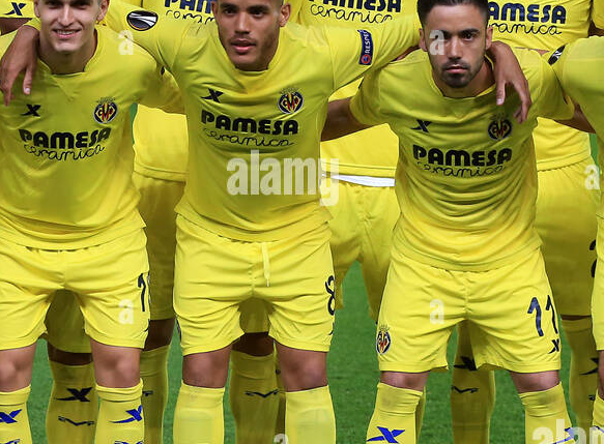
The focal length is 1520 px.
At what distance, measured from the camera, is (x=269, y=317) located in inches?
201

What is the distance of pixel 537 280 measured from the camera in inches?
199

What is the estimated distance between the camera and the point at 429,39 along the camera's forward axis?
4.85 metres

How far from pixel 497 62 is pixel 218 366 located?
53.3 inches

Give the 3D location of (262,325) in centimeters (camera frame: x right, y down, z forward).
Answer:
(-14, 37, 545)

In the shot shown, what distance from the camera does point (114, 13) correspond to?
526cm

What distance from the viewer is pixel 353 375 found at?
788cm

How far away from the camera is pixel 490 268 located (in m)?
5.01

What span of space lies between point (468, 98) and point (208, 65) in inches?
33.3

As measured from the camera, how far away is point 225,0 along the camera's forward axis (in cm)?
480

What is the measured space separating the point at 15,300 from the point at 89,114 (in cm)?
66

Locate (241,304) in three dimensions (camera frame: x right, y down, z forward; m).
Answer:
(-0.20, 0.28, 5.16)

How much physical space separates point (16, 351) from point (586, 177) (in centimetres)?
215

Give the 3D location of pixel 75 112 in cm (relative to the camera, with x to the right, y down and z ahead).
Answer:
(-73, -35, 491)

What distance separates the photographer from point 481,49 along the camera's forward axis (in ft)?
15.8

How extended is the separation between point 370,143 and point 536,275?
98 cm

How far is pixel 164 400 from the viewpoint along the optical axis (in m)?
5.50

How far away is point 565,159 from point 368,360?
9.53ft
